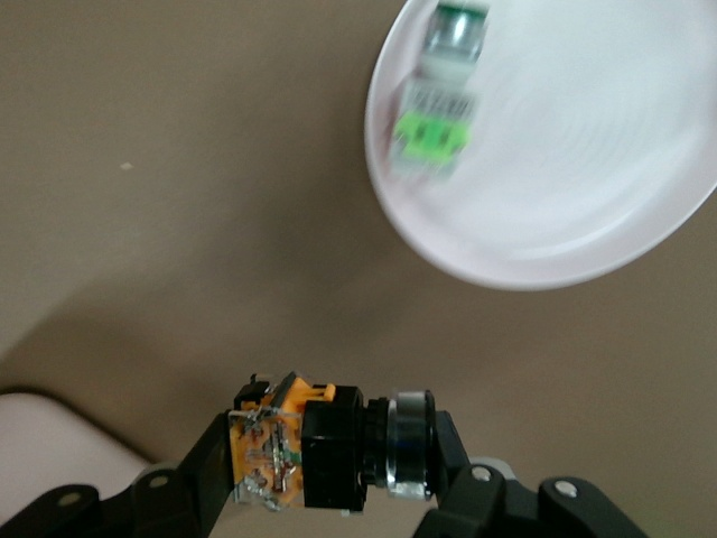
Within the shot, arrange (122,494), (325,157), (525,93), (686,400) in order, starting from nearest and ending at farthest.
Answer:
(122,494), (525,93), (325,157), (686,400)

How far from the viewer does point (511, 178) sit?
24.4 centimetres

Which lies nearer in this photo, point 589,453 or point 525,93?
point 525,93

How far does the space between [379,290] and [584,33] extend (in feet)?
0.595

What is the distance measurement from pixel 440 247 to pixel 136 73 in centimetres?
19.6

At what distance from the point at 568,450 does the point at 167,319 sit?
1.100 ft

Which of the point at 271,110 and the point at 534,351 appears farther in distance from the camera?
the point at 534,351

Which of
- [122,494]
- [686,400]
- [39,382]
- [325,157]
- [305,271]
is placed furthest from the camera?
[39,382]

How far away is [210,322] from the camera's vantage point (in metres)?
0.317

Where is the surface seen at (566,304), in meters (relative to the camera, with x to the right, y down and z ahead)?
(0.136, 0.022, 0.286)

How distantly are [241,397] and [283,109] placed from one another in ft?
0.529

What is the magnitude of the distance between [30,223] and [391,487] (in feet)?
0.963

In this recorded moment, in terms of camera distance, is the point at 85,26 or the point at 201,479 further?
the point at 85,26

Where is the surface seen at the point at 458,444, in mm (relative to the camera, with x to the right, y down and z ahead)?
(29, 52, 130)

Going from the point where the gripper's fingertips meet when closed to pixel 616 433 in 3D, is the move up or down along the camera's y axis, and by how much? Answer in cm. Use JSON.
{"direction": "down", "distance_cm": 6.9}

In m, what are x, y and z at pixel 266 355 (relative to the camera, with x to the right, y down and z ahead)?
(-0.072, 0.065, 0.329)

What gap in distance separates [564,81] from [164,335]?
0.311m

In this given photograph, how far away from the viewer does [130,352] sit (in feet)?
1.112

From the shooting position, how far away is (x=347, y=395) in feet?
0.476

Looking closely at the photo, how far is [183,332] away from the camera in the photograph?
1.064ft

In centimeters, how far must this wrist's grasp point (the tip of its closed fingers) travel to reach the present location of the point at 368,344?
15.3

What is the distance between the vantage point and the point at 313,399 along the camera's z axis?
0.143m

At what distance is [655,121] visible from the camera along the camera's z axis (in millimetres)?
223

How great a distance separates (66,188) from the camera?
273mm

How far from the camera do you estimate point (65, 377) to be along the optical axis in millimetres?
358

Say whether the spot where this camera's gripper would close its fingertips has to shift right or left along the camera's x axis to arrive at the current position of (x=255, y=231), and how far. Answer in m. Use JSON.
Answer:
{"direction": "left", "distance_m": 0.056}

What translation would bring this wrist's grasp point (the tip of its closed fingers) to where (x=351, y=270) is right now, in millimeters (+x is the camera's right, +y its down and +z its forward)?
(4, -60, 123)
